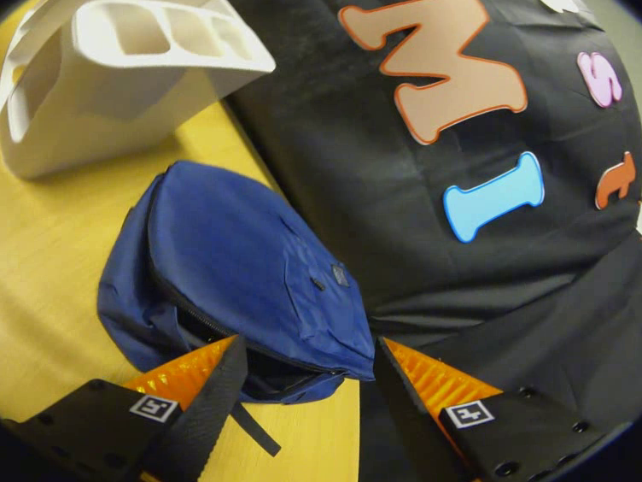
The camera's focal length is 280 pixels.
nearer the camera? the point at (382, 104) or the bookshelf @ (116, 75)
bookshelf @ (116, 75)
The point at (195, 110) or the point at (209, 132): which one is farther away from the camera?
point at (209, 132)
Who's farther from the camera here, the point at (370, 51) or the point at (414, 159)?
point at (414, 159)
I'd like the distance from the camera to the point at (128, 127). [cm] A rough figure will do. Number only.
18
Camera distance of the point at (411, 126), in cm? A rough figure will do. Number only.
49
